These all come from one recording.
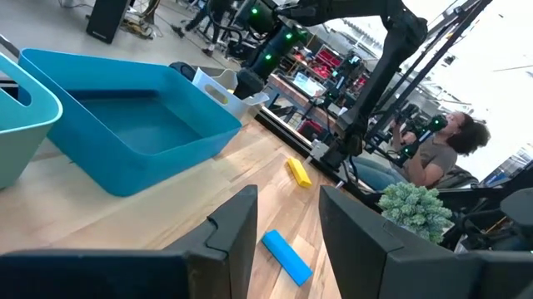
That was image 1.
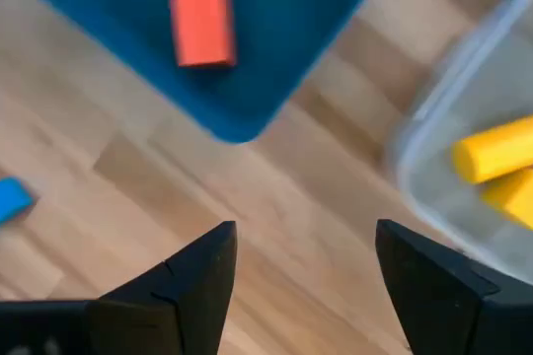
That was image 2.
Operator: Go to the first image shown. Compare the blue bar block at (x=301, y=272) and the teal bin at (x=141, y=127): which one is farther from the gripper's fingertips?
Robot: The teal bin.
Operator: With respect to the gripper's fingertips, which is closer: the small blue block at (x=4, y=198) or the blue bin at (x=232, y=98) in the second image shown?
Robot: The blue bin.
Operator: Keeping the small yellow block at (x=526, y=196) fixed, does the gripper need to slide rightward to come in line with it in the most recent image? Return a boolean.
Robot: True
